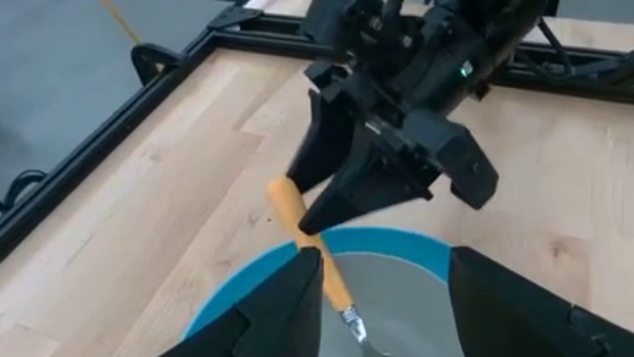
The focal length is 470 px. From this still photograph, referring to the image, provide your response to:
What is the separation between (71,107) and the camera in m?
2.186

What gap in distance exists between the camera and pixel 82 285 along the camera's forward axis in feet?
1.339

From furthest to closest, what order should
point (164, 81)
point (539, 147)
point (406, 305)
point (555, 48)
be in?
1. point (164, 81)
2. point (555, 48)
3. point (539, 147)
4. point (406, 305)

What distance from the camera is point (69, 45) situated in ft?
8.564

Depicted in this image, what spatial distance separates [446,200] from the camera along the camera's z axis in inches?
16.58

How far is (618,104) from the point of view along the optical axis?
48.4 cm

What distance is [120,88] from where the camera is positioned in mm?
2249

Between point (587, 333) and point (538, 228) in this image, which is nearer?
point (587, 333)

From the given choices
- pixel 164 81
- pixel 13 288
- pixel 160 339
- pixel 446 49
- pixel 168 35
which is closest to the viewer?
pixel 446 49

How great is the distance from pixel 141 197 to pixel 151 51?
23.2 cm

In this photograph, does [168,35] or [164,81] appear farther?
[168,35]

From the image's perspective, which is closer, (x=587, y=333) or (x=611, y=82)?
(x=587, y=333)

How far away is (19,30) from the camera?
110.35 inches

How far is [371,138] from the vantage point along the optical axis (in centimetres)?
26.8

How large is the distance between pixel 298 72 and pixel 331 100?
0.967ft

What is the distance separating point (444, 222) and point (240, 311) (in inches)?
13.96

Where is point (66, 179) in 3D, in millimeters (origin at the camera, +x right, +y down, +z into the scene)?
(-255, 1, 491)

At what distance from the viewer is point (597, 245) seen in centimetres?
36.6

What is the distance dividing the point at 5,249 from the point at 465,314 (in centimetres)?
47.1

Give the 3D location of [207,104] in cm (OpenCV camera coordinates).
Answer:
(-13.1, -8.9, 57.5)

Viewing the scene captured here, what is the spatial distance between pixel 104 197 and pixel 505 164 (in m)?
0.401

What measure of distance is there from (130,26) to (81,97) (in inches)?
25.79

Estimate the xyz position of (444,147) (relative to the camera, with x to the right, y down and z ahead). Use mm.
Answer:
(60, -14, 216)
